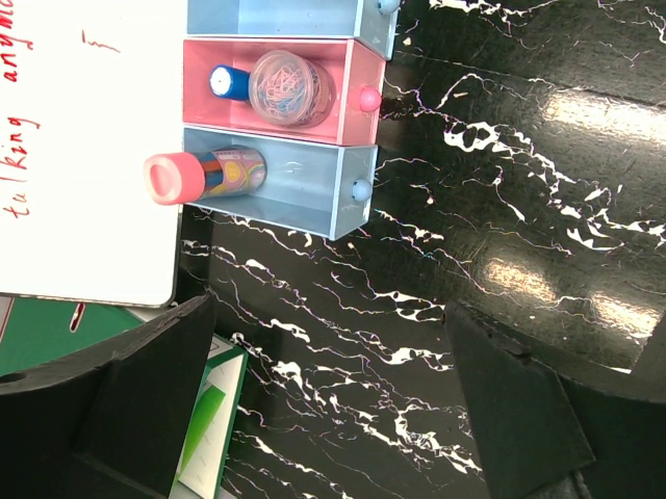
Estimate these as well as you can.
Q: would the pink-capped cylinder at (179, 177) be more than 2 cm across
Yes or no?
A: yes
